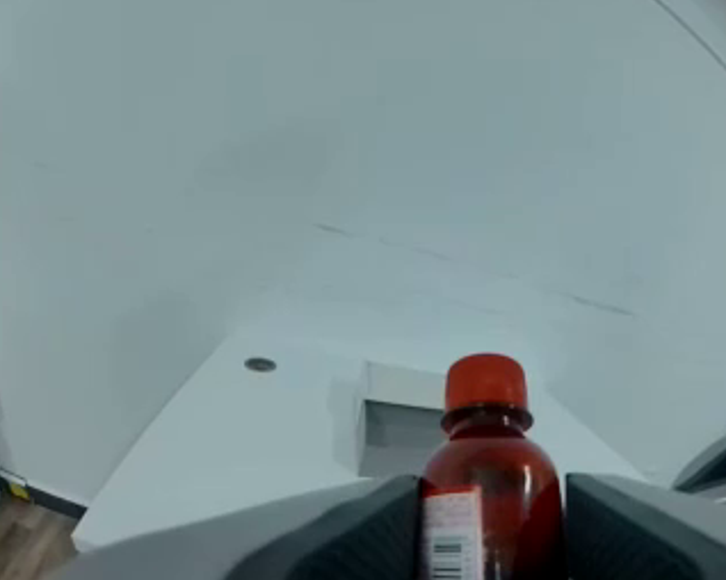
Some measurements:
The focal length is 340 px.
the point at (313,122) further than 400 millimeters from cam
yes
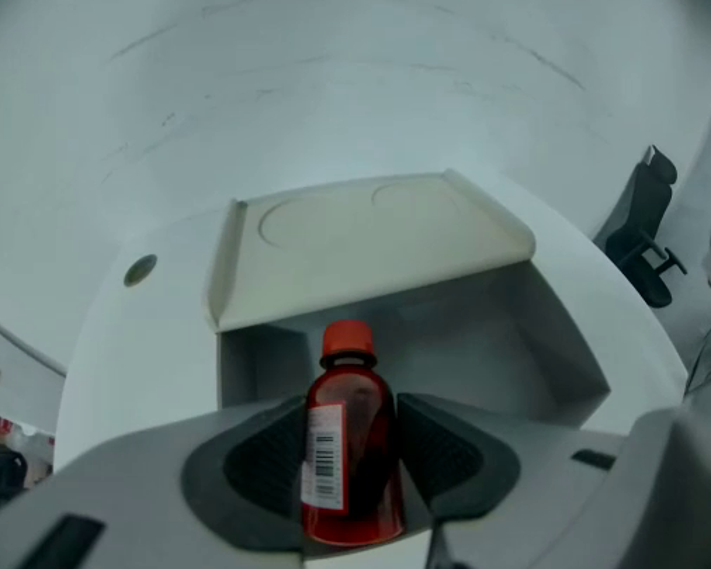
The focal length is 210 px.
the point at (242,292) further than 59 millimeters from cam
yes
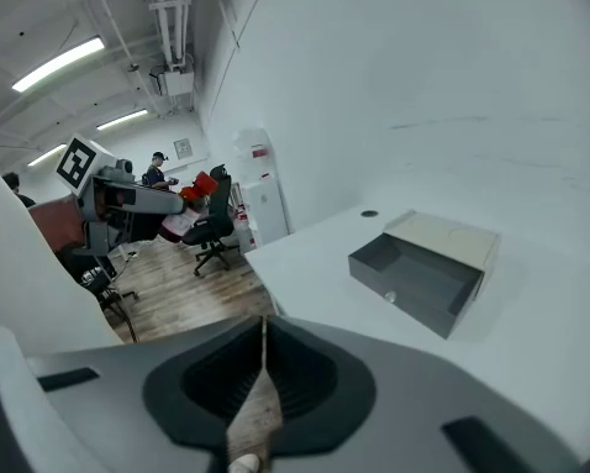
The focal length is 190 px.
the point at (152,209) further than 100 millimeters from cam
yes
